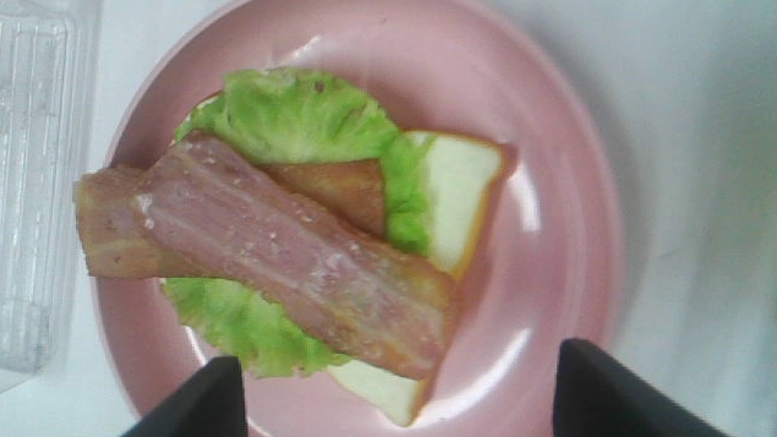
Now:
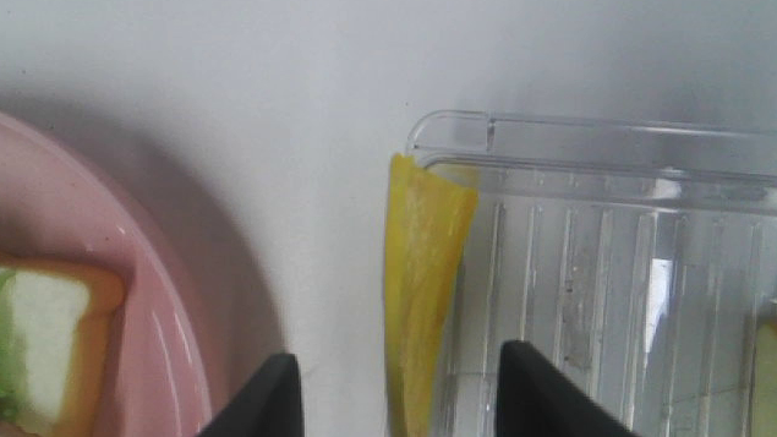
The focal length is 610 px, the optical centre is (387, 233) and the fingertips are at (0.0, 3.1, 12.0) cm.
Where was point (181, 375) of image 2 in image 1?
[555, 242]
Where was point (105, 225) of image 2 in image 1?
[501, 107]
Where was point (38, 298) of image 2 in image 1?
[454, 160]
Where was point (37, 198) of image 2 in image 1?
[437, 80]
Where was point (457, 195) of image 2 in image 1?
out of view
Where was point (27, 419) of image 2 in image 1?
[433, 260]
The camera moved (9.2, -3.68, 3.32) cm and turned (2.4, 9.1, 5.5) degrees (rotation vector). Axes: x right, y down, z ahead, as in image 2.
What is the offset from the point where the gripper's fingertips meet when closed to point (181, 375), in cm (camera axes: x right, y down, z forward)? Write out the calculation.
Match in image 1: (555, 242)
Lens distortion: small
Corrected for the turn = (555, 242) rotated by (-2.4, -9.1, -5.5) degrees = (456, 256)
Disparity in x = 456 − 181 = 275 px
Pixels from centre = 456 − 387 = 69 px
Depth = (focal length × move right − pixels from centre × move ahead) ÷ disparity = (610 × 9.2 − 69 × 3.32) ÷ 275 = (5612 − 229.08) ÷ 275 = 5382.92 ÷ 275 = 19.6 cm
Right of the camera = (x − centre x) × depth ÷ focal length = (181 − 387) × 19.6 ÷ 610 = -6.6 cm
Down from the camera = (y − centre y) × depth ÷ focal length = (375 − 233) × 19.6 ÷ 610 = 4.6 cm
From the fingertips = (right, down, depth) − fingertips = (-6.6, 4.6, 19.6) − (0.0, 3.1, 12.0) = (-6.6, 1.5, 7.6) cm
If I closed now, would that point be between the fingertips? no
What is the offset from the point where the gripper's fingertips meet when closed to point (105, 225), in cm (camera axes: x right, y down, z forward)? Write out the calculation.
Match in image 1: (501, 107)
Lens distortion: small
Corrected for the turn = (501, 107) rotated by (-2.4, -9.1, -5.5) degrees = (391, 130)
Disparity in x = 391 − 105 = 286 px
Pixels from centre = 391 − 387 = 4 px
Depth = (focal length × move right − pixels from centre × move ahead) ÷ disparity = (610 × 9.2 − 4 × 3.32) ÷ 286 = (5612 − 13.28) ÷ 286 = 5598.72 ÷ 286 = 19.6 cm
Right of the camera = (x − centre x) × depth ÷ focal length = (105 − 387) × 19.6 ÷ 610 = -9.1 cm
Down from the camera = (y − centre y) × depth ÷ focal length = (225 − 233) × 19.6 ÷ 610 = -0.3 cm
From the fingertips = (right, down, depth) − fingertips = (-9.1, -0.3, 19.6) − (0.0, 3.1, 12.0) = (-9.1, -3.4, 7.6) cm
If I closed now, would that point be between the fingertips? no
